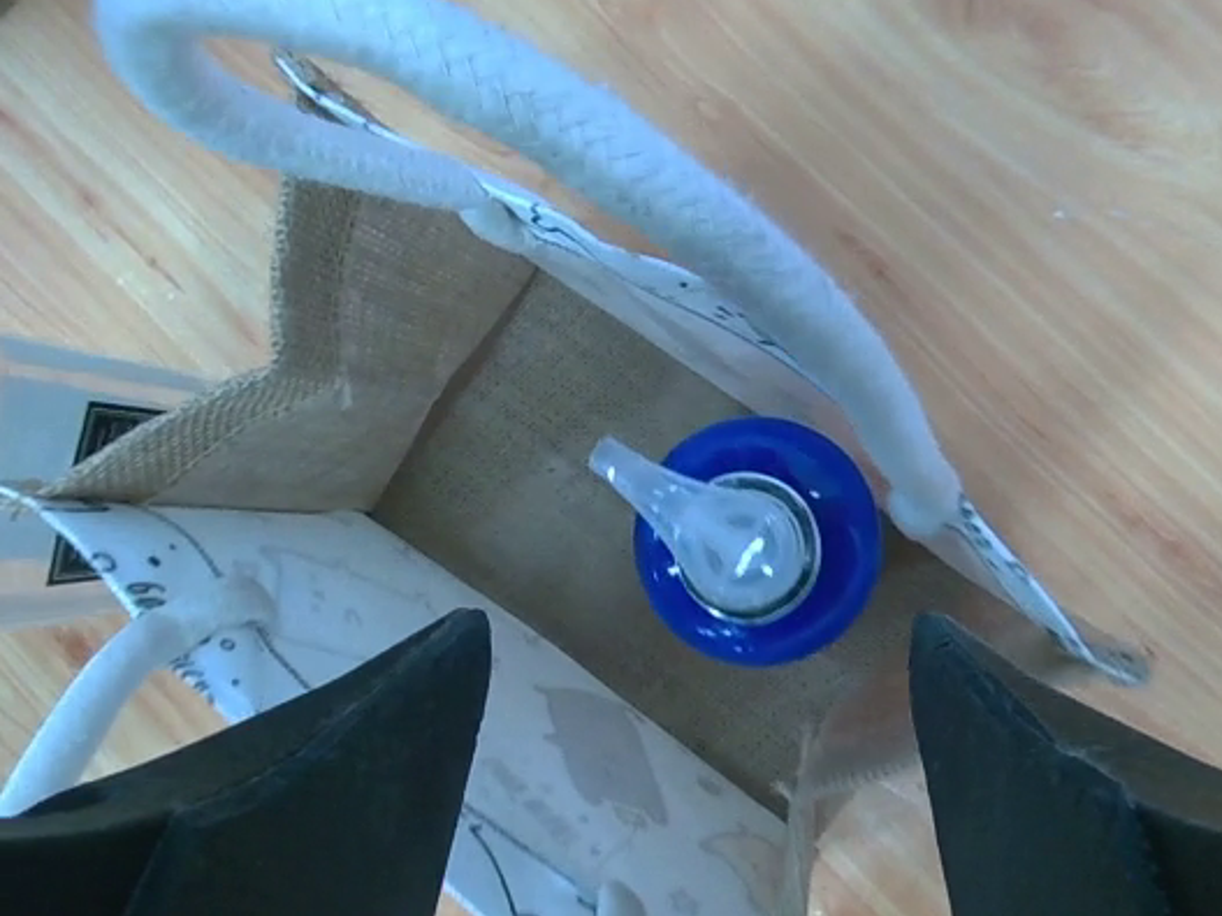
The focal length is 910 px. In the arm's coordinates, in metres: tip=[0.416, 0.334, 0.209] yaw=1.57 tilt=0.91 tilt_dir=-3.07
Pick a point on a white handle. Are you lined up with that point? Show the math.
White handle: pixel (362, 17)
Going straight down, the gripper lands at: (724, 615)
Offset right in the picture: about -0.024 m
Offset up in the picture: about 0.065 m
Picture right, in the arm's axes = (cos(yaw), sin(yaw)) = (cos(1.57), sin(1.57)) = (0.001, 1.000)
Picture up, in the arm's axes = (-sin(yaw), cos(yaw)) = (-1.000, 0.001)
Move = offset right * picture right + offset up * picture up = -0.024 * (0.001, 1.000) + 0.065 * (-1.000, 0.001) = (-0.065, -0.024) m
New position = tip + move = (0.416, 0.334) + (-0.065, -0.024) = (0.351, 0.310) m
Distance to move = sqrt((-0.065)^2 + (-0.024)^2) = 0.069 m
Lined up (within 0.02 m)? 0.069 >= 0.02, so no
